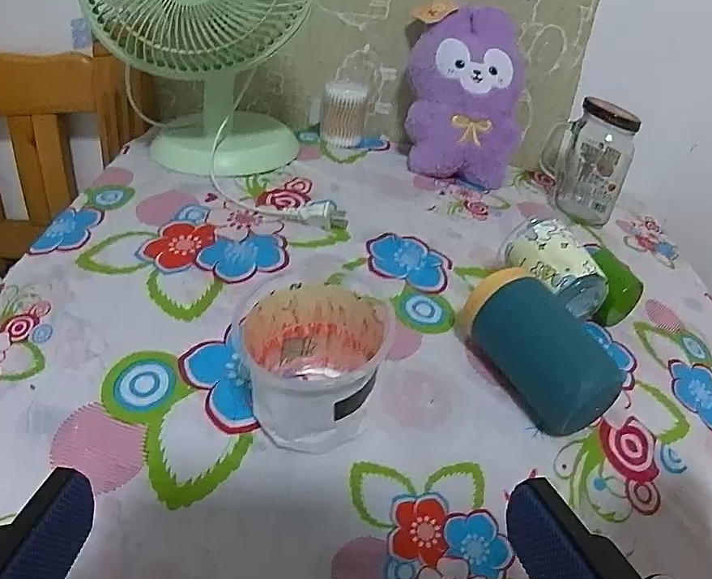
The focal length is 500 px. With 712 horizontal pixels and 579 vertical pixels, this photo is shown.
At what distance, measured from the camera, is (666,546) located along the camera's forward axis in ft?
0.768

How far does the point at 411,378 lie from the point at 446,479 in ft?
0.247

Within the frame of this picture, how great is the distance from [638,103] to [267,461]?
68.0 cm

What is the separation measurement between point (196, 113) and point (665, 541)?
0.650 metres

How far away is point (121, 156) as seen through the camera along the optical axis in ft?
1.717

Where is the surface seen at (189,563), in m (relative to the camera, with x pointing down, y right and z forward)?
(0.128, -0.075, 0.197)

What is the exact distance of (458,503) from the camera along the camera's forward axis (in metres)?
0.248

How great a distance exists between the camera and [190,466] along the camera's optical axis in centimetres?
24.0

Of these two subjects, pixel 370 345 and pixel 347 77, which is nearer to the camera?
pixel 370 345

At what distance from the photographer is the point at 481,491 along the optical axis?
0.255m

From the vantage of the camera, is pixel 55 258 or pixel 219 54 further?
pixel 219 54

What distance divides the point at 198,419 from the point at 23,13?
64.9 centimetres

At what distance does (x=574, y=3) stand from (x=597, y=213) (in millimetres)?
281

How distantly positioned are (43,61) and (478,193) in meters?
0.599

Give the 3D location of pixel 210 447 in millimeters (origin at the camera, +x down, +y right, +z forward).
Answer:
(85, -78, 252)

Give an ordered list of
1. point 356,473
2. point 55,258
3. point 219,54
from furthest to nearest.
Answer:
point 219,54, point 55,258, point 356,473

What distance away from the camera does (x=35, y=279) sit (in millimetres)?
336

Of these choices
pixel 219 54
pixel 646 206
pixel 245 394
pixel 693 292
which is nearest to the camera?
pixel 245 394

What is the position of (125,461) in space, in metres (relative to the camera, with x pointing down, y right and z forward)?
(0.091, -0.122, 0.234)

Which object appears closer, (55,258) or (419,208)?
(55,258)

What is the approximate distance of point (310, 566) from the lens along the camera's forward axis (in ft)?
0.683

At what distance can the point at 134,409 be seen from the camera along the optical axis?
0.858 ft

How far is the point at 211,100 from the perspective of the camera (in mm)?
518
